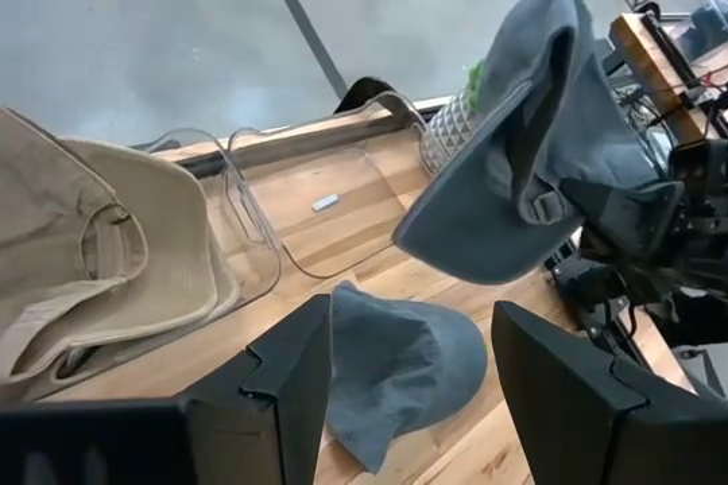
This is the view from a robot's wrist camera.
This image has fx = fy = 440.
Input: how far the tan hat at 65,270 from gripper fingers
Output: around 14.7 inches
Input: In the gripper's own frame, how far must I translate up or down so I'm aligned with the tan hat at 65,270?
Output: down 3.3 inches
